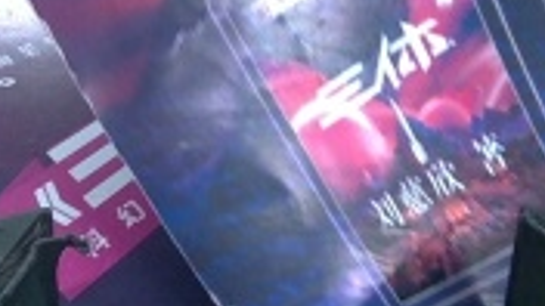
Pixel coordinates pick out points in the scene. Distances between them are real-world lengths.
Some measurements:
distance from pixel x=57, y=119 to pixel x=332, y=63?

about 2.3 in

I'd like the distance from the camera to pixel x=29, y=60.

about 5.4 in

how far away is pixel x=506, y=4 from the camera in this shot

about 4.4 in

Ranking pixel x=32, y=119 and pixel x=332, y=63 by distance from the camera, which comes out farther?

pixel x=32, y=119

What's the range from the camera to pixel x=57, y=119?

about 5.1 in

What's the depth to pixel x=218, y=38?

about 3.8 in

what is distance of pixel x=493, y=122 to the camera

about 4.4 in

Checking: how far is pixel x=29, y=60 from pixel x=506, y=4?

about 3.6 in

